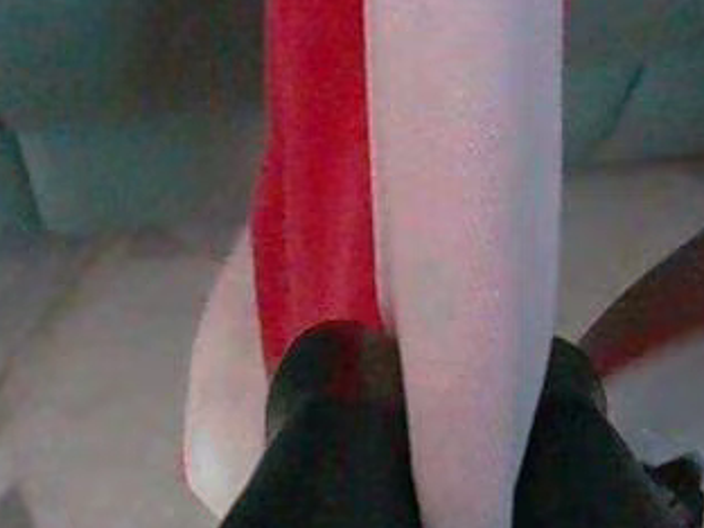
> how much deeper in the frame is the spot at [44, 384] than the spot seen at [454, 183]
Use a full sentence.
Seen from the camera, the spot at [44, 384] lies further off than the spot seen at [454, 183] by about 0.659 meters.
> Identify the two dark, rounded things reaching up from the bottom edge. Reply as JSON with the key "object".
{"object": "gripper fingers"}
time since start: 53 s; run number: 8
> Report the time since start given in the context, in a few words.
53 s
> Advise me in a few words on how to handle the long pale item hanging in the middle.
Hold it gently, avoid snagging.
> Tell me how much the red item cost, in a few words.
Can't tell from the photo.
